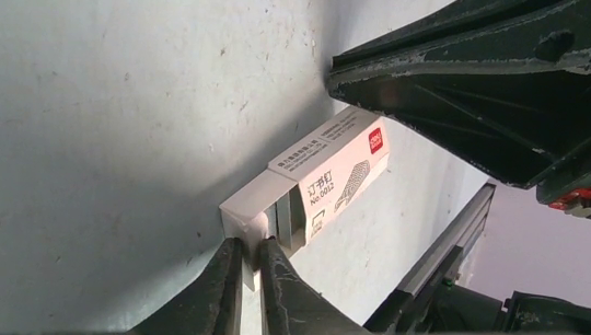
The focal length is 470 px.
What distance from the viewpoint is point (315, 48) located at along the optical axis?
174 millimetres

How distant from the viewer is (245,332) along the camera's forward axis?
0.180 meters

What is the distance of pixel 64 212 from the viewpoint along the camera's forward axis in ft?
0.318

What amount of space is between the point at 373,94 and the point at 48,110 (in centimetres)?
11.6

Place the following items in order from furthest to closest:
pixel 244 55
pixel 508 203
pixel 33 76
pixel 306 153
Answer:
pixel 508 203 → pixel 306 153 → pixel 244 55 → pixel 33 76

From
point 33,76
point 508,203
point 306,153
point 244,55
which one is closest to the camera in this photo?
point 33,76

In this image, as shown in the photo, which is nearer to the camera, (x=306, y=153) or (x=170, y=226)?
(x=170, y=226)

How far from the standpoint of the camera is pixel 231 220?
144 millimetres

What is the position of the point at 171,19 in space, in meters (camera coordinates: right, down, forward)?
(-0.030, -0.035, 0.111)

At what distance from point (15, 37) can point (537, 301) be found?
46.8 cm

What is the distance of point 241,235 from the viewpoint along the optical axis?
0.472 feet

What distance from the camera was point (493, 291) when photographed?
0.792m

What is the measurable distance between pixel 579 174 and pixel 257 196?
0.324ft

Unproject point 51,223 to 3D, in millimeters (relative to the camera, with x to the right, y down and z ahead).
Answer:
(-52, 12, 95)

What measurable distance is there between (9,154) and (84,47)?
0.026 m

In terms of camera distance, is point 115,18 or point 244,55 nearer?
point 115,18

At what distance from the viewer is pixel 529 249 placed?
74.6 centimetres

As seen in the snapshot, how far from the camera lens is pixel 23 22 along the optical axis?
8.1 centimetres

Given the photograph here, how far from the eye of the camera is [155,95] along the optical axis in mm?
112

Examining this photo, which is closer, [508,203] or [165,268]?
[165,268]

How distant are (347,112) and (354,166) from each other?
24mm

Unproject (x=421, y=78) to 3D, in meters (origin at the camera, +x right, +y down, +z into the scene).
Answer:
(0.041, -0.029, 0.161)

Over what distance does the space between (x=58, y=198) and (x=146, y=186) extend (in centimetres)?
2.5
